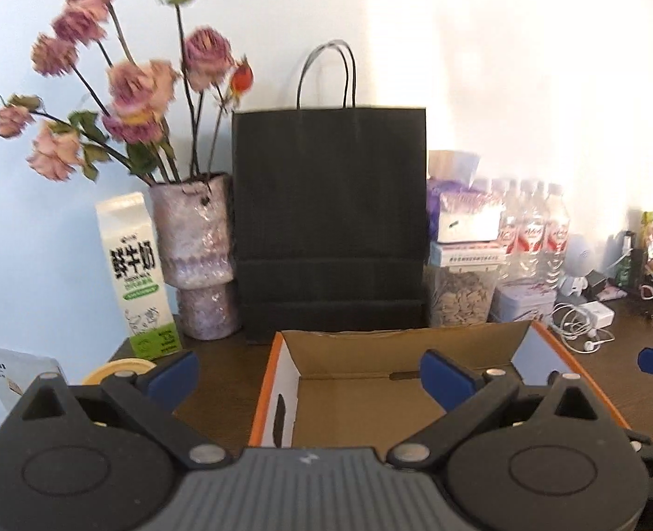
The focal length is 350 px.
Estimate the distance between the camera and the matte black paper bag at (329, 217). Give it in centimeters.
45.1 cm.
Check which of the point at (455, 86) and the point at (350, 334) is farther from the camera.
The point at (455, 86).
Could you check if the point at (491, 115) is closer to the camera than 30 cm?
No.
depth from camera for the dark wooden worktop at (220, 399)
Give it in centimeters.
38.4 cm.
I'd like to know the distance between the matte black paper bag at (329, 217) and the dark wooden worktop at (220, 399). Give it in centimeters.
26.8 cm.
